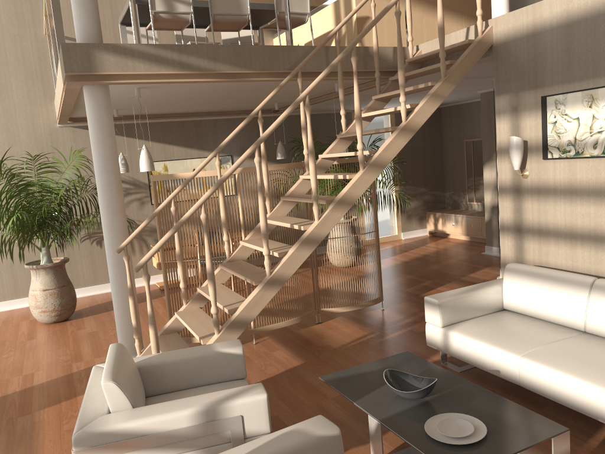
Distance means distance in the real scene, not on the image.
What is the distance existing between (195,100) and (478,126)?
5165mm

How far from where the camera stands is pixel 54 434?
11.5 feet

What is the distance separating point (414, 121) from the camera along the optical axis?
4.14m

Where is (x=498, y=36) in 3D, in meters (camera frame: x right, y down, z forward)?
(1.64, -1.58, 4.36)

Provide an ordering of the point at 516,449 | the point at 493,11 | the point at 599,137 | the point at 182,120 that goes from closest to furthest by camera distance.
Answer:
the point at 516,449 → the point at 599,137 → the point at 493,11 → the point at 182,120

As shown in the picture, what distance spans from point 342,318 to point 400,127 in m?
2.20

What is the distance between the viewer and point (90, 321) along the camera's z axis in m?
6.12

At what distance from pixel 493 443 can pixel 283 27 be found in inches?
193

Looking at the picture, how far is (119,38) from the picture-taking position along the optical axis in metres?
7.36

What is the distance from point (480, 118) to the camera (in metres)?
9.08

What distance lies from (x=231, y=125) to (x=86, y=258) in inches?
114

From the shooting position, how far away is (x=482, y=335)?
3557 millimetres

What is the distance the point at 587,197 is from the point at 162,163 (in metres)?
5.75

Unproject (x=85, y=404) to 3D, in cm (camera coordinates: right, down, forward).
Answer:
(-108, 88, 260)

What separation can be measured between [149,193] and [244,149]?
1.62 metres

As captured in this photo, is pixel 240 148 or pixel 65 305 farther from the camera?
pixel 240 148

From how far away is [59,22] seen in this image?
4.45 m

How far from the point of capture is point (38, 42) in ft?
22.7

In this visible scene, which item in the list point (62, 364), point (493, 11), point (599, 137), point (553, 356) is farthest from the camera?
point (493, 11)

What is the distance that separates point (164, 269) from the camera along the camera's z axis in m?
4.73

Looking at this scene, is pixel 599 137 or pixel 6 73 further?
pixel 6 73

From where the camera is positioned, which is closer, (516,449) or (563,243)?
(516,449)

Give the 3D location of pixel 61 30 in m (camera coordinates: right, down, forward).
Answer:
(-2.05, -1.67, 4.46)
